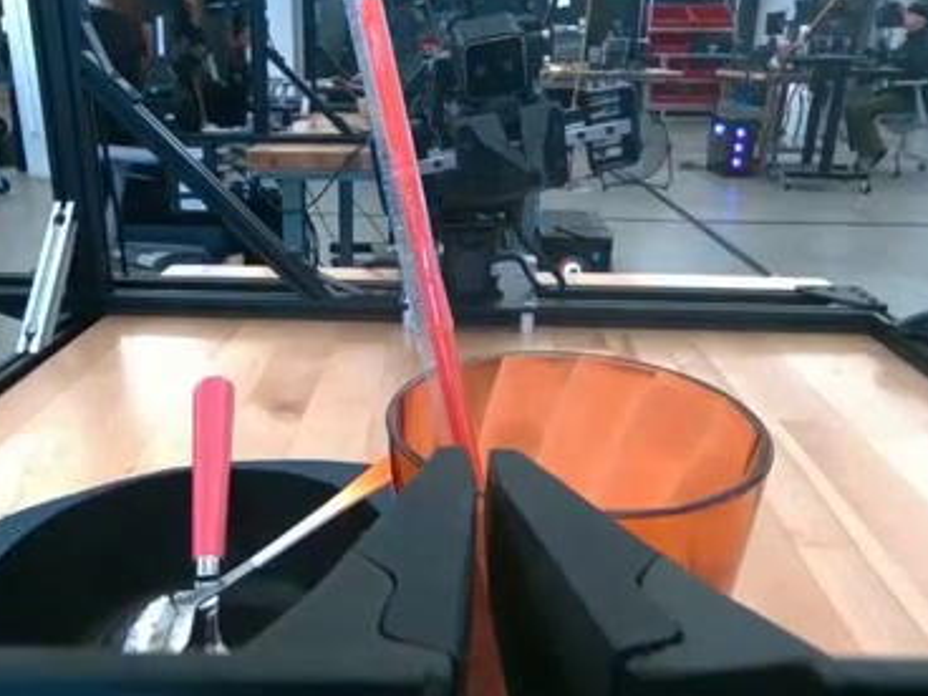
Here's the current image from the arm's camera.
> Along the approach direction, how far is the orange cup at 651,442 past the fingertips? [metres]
0.107 metres
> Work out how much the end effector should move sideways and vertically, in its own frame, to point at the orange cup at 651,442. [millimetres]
Right: 58 millimetres; down: 44 millimetres
